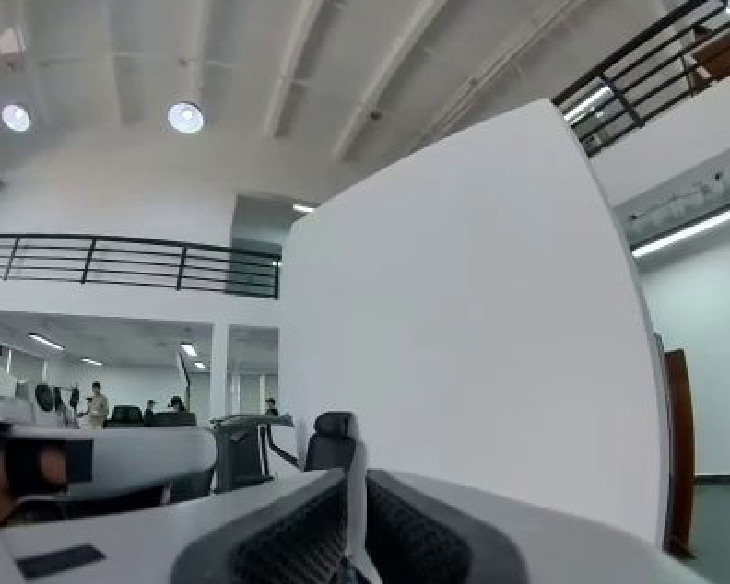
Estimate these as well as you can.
The estimated depth of pixel (190, 150) from the camera is 4.64 m.
Between pixel (146, 207) and pixel (408, 387), the one lying at greater depth is pixel (146, 207).
The Euclidean distance from pixel (270, 454) to pixel (408, 387) measures 1.68 m.
From the camera's viewpoint, the farther of pixel (159, 192) and pixel (270, 454) is pixel (159, 192).
Along the camera's viewing axis, pixel (131, 212) is 3.86 m out.
